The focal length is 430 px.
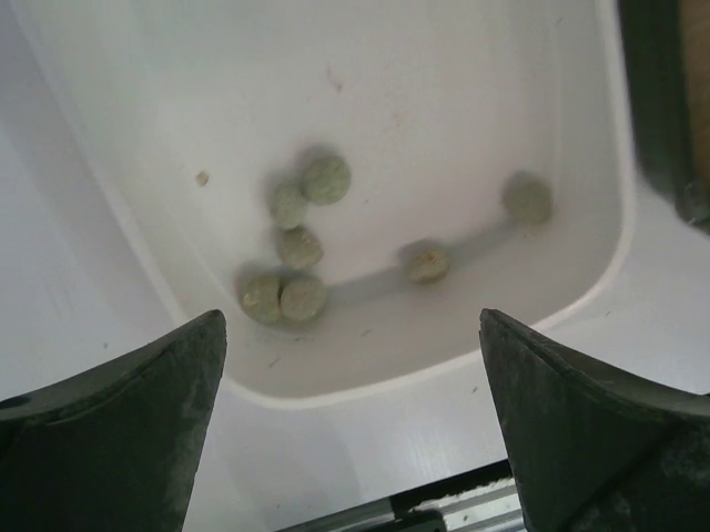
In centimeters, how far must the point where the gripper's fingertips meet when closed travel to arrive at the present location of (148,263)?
16.3

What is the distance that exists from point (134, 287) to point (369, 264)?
0.569ft

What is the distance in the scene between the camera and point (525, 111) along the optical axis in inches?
11.78

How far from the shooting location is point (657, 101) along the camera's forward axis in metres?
0.268

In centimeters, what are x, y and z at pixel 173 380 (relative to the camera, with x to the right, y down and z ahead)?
(-4.6, 2.8, 10.7)

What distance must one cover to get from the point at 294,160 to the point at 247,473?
0.265m

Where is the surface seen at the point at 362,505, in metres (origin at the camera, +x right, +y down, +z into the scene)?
(0.004, 0.216, 0.387)

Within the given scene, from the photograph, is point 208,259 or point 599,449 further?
point 208,259

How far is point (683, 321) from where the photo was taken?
0.366 metres

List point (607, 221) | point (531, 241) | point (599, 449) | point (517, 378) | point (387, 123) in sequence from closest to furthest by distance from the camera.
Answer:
1. point (599, 449)
2. point (517, 378)
3. point (607, 221)
4. point (387, 123)
5. point (531, 241)

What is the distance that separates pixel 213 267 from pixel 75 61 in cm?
15.6

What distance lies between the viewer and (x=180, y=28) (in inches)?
10.69

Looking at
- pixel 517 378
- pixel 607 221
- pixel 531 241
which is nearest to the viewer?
pixel 517 378

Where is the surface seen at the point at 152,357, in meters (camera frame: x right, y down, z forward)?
(-0.048, 0.021, 0.100)

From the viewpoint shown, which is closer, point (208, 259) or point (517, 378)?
point (517, 378)

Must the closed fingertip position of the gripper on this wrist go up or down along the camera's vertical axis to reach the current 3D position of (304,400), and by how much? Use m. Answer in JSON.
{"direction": "down", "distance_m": 0.063}

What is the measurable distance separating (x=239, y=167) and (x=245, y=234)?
46 mm

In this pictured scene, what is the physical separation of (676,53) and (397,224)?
193mm

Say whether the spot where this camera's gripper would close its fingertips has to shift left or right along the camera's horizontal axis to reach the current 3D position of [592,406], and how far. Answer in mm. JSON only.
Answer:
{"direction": "right", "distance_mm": 45}

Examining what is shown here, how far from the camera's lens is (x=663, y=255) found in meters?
0.347

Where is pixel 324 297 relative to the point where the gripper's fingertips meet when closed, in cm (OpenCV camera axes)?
(-2.3, 0.4, 16.9)

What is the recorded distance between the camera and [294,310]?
0.307 metres

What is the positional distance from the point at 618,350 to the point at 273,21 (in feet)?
1.222

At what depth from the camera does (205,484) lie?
366 mm

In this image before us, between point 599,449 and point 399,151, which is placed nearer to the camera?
point 599,449

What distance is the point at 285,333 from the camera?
12.25 inches

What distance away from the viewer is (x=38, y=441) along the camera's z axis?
6.2cm
